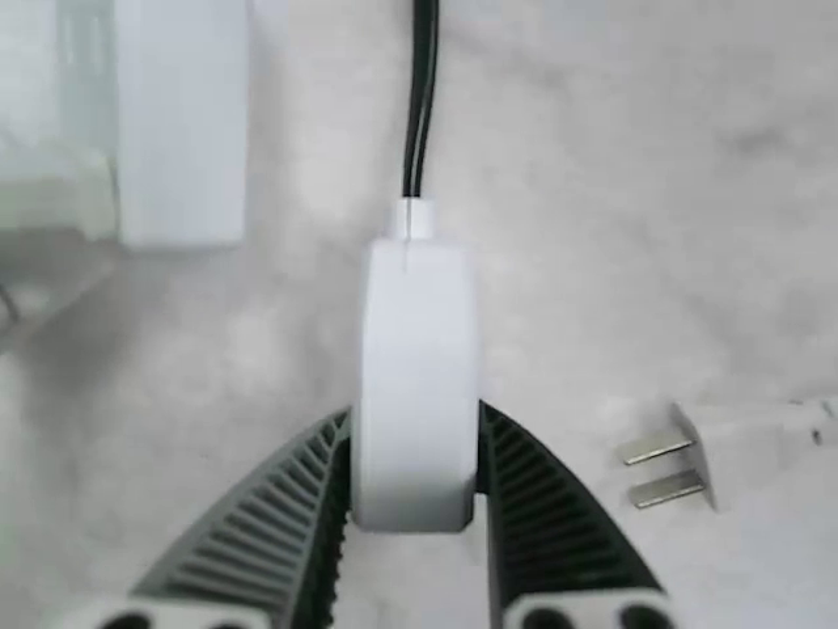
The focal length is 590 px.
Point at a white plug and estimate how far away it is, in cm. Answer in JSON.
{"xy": [417, 355], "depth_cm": 10.2}
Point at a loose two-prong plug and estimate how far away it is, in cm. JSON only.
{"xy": [746, 452], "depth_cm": 12.6}
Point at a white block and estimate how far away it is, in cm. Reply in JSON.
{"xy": [176, 119], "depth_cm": 9.3}
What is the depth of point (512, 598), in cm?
8.0
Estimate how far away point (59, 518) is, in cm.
15.3
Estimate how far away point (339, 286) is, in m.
0.126
